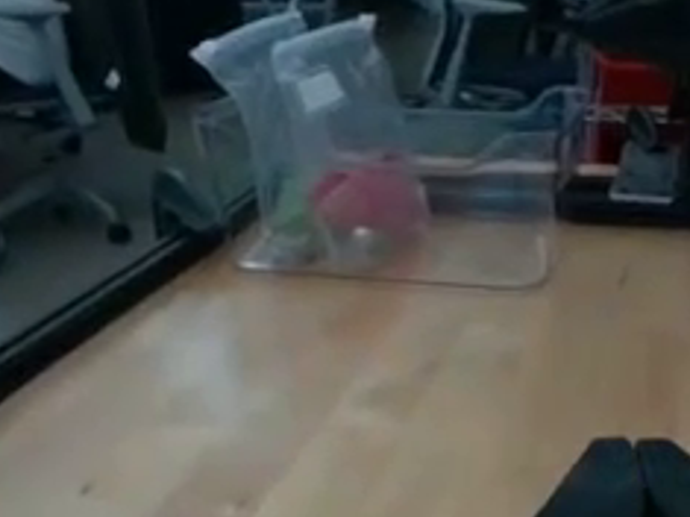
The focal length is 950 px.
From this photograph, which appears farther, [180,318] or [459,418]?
[180,318]

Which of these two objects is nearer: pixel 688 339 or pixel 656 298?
pixel 688 339

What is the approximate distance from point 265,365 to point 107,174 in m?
3.158

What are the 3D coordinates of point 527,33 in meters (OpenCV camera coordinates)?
(0.609, -0.749, 3.162)

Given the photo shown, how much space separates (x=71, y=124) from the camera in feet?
10.689

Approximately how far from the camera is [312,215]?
0.682 m

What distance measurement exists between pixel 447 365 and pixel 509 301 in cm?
9.9

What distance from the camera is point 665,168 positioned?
30.80 inches

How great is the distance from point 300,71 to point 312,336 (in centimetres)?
19.1

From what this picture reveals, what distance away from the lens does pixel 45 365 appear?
562 millimetres

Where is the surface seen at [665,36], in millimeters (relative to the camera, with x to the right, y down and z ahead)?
(180, -127, 522)

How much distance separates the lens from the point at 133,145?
135.14 inches

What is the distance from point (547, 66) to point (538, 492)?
283.9cm

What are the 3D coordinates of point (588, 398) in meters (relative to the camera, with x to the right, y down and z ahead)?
(0.126, 0.072, 0.478)

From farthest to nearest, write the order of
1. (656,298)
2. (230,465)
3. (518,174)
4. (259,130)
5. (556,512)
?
(518,174) > (259,130) > (656,298) > (230,465) > (556,512)

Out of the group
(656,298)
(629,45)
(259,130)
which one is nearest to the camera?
(629,45)

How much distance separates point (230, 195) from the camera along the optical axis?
2.280 feet

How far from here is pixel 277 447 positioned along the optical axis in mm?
460

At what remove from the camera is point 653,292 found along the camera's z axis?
0.604 m

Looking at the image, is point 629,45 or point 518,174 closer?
point 629,45

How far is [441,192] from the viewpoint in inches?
31.37

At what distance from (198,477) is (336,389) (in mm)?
96

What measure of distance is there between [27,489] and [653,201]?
1.584 feet
